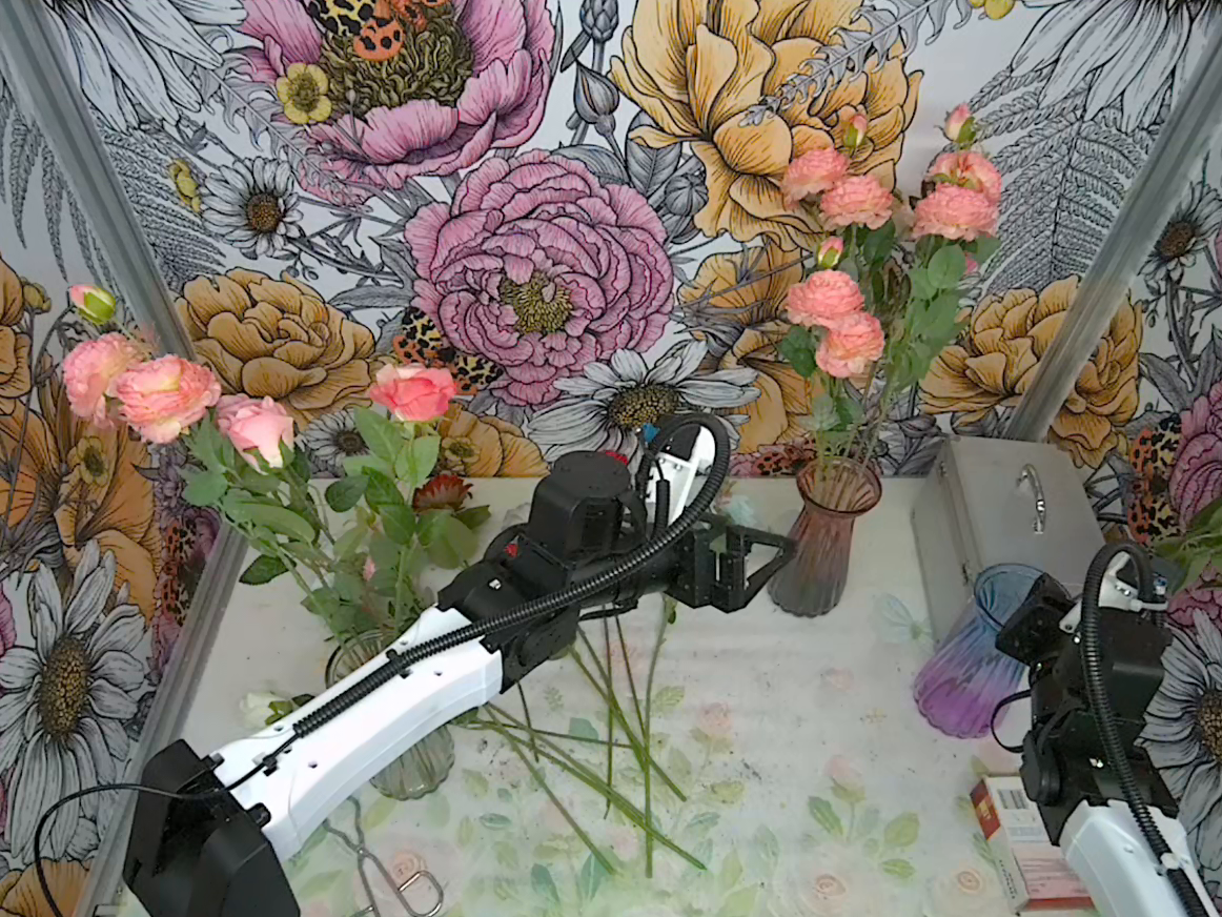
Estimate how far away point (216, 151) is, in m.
0.890
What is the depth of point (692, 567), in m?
0.621
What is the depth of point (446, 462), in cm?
126.1
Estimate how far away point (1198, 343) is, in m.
0.875
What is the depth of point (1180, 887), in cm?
49.6
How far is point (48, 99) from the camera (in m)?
0.818
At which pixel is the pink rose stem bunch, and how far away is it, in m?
(236, 448), 0.667 m
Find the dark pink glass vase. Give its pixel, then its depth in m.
(831, 490), 0.982 m
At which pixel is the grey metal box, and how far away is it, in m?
(971, 510), 0.995 m
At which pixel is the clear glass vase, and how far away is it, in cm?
(422, 773), 90.2 cm
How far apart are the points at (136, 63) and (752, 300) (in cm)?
73.3
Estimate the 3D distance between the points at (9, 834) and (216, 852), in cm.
53.2
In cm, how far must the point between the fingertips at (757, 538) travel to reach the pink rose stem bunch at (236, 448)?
45.1
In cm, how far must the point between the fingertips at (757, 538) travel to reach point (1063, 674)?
25.9
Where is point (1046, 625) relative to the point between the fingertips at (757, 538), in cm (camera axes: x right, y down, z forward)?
25.9, 7.7, 0.8
